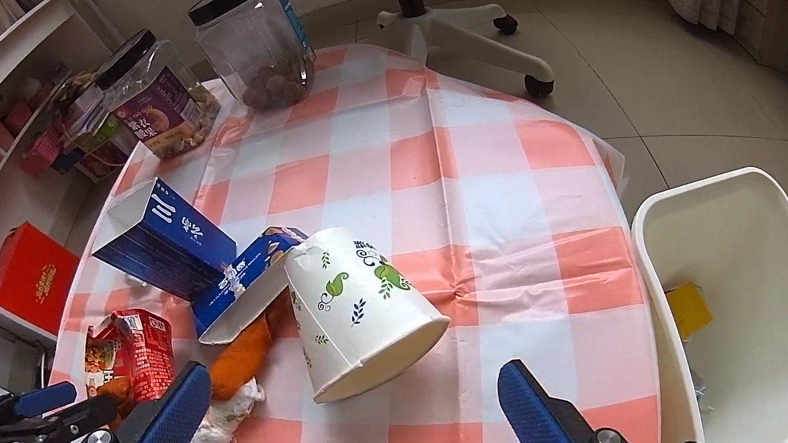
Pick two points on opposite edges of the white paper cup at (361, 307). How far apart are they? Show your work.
Physical size ≈ 6.9 cm
Endpoints: (296, 322), (422, 294)
Apparent size = √((422 - 296)² + (322 - 294)²) = 129 px
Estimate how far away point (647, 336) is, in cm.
15.6
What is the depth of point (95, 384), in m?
0.23
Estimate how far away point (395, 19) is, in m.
0.62
